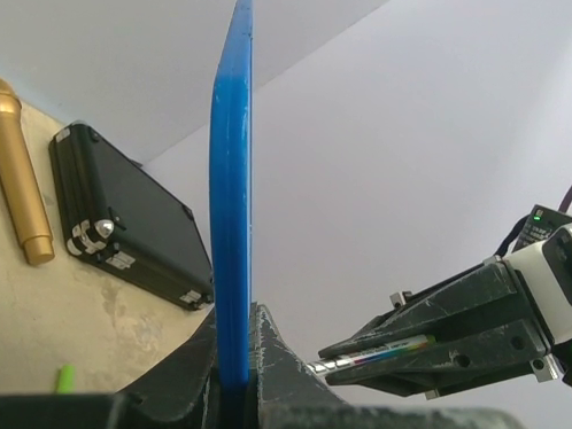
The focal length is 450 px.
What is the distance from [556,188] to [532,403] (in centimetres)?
35.3

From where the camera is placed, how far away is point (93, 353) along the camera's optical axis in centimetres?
45.8

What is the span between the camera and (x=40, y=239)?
0.446 m

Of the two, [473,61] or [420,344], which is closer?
[420,344]

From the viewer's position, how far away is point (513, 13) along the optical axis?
86.4cm

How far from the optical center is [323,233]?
849 mm

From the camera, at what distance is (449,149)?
32.64 inches

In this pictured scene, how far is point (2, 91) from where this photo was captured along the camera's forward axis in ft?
1.641

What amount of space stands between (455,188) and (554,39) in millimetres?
323

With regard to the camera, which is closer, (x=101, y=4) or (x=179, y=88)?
(x=101, y=4)

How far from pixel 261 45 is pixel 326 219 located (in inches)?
13.61

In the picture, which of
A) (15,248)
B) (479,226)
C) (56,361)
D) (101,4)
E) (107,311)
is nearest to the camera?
(56,361)

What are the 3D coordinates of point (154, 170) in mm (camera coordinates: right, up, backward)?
(-289, 96, -978)

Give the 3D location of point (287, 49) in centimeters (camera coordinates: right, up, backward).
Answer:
(0.2, 32.2, -89.6)

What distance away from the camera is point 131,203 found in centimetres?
60.7

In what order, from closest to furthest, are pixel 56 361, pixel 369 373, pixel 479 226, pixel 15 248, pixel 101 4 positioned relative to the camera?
pixel 369 373 < pixel 56 361 < pixel 15 248 < pixel 101 4 < pixel 479 226

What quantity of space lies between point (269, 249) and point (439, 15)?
56.2cm

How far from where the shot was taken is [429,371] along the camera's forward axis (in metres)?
0.275

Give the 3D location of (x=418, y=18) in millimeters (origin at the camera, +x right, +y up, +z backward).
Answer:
(259, 383, -908)

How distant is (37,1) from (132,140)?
1.144 ft

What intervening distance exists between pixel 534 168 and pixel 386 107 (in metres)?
0.282

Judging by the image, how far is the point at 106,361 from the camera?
1.538ft
